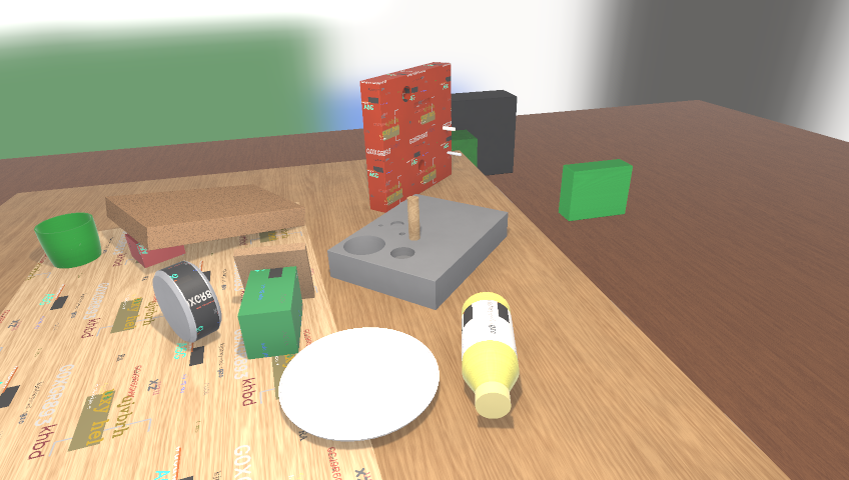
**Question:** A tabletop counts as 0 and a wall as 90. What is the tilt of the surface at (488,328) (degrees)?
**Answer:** about 3 degrees

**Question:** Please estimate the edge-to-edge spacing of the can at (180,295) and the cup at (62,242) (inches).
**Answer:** about 9.1 inches

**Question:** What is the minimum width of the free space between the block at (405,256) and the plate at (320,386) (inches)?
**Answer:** about 2.7 inches

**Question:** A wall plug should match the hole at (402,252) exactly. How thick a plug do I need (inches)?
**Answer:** about 1.2 inches

